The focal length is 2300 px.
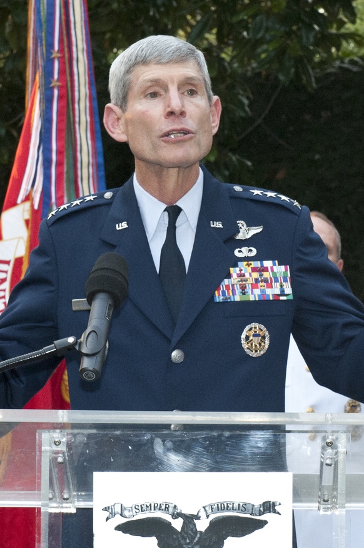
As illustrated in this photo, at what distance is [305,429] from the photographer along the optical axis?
3.36 m

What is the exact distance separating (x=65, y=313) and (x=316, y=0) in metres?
7.39

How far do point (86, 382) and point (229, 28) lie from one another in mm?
8257

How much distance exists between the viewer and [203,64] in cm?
462

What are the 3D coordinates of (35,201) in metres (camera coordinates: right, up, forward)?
(-0.56, 0.28, 8.76)

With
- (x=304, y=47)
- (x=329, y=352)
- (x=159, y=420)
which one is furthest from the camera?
(x=304, y=47)

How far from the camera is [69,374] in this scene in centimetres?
447

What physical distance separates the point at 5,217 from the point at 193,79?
4.35 meters

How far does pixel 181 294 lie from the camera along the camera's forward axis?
14.2 feet

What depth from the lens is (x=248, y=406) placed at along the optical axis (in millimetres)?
4187

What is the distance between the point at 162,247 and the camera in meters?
4.49

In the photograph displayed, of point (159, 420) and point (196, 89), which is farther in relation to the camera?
point (196, 89)

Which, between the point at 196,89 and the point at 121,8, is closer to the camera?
the point at 196,89

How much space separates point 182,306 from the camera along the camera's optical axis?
13.9 feet

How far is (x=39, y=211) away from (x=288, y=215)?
4165 mm

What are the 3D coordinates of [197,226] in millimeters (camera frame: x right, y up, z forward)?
(30, 93, 4497)

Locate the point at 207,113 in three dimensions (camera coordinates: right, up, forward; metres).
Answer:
(0.05, 0.32, 4.58)

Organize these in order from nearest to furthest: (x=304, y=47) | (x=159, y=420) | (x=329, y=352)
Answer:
1. (x=159, y=420)
2. (x=329, y=352)
3. (x=304, y=47)

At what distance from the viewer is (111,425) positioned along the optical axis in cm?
336

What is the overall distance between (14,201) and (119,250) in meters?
4.47

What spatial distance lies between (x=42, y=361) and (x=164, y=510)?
749mm

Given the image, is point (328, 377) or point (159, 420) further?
point (328, 377)

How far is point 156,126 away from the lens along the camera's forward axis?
4.51 m
